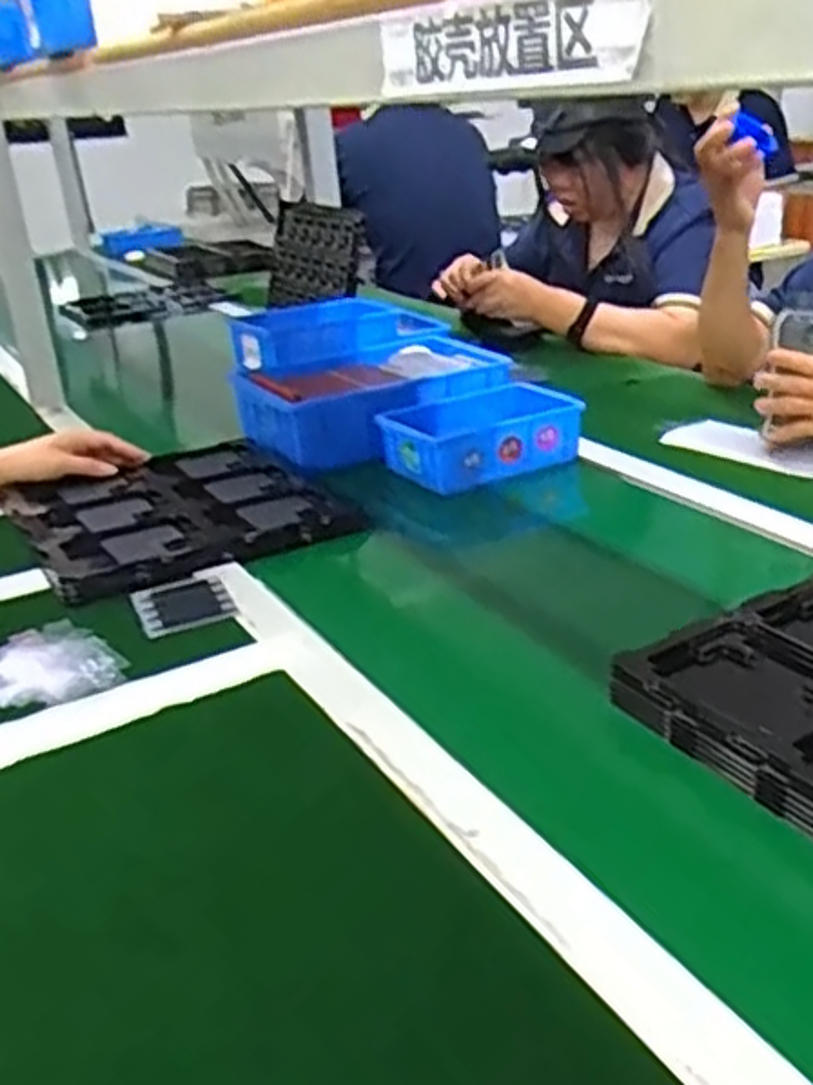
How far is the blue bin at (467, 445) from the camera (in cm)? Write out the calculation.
Opposite edges: (383, 459), (583, 412)
Actual size ≈ 22.6 cm
Apparent size = √((583 − 383)² + (459 − 412)²) = 205 px
Focal length ≈ 1070 px
Depth = focal length × actual size ÷ apparent size = 1070 × 22.6 ÷ 205 = 118.0 cm
